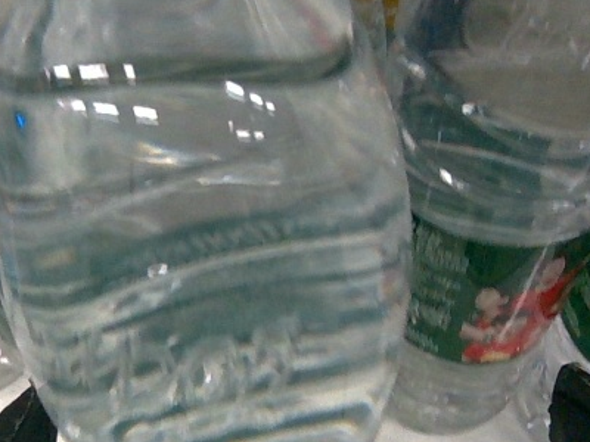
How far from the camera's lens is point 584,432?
0.092 m

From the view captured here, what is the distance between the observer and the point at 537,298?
156 millimetres

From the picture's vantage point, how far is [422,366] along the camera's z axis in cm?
19.0

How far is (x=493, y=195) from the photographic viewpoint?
134mm

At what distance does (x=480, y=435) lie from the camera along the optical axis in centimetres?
22.7

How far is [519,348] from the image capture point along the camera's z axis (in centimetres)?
17.6

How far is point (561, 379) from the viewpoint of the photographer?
0.099 metres

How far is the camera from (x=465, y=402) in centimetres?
20.7

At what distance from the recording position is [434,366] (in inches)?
7.38
